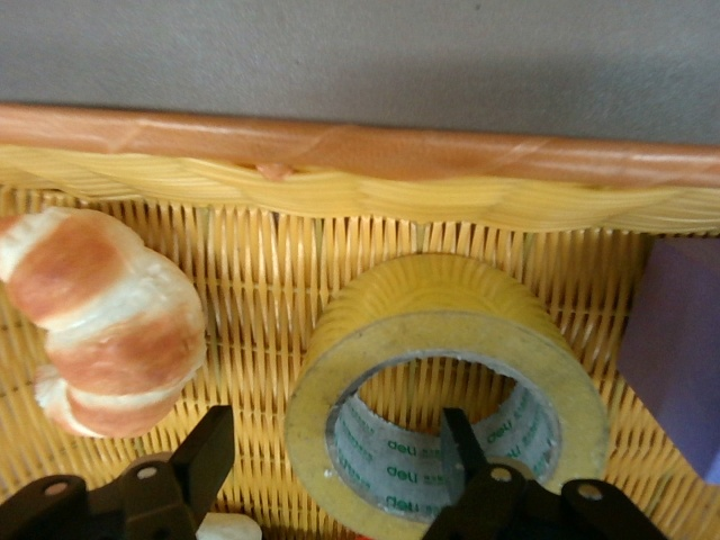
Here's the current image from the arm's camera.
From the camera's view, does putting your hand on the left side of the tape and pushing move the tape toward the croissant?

No.

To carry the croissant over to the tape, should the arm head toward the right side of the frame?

Yes.

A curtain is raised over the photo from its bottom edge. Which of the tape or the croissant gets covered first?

The tape.

